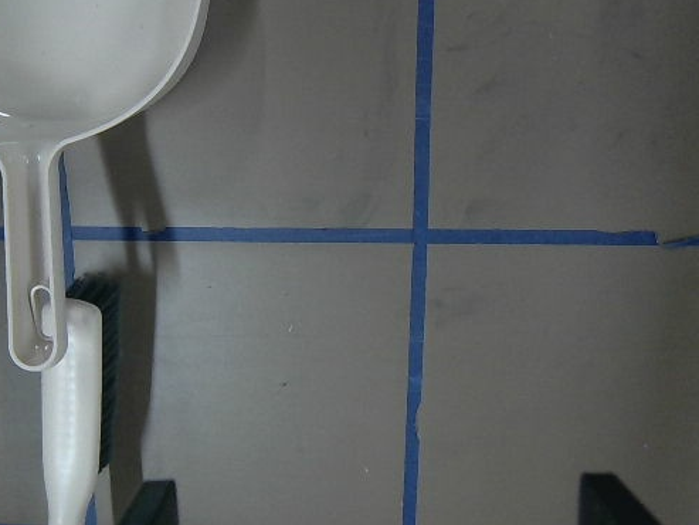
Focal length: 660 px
(1) Need depth of the spot at (355,258) from the camera. Report lengths in cm.
Solution: 44.4 cm from the camera.
(2) please estimate depth for the spot at (498,473)
Report lengths in cm.
Solution: I'd say 47.6 cm.
(3) How far off is the spot at (604,331) from the spot at (122,280)? Report lengths in cm.
Solution: About 33.1 cm apart.
(4) In this picture, how far from the camera is the spot at (502,213)? Report lengths in cm.
Solution: I'd estimate 43.3 cm.
(5) What's the distance to the spot at (223,483) from the camera position? Report lengths in cm.
Solution: Looks like 48.6 cm.
(6) The spot at (122,280): less than 20 cm from camera?
Solution: nope
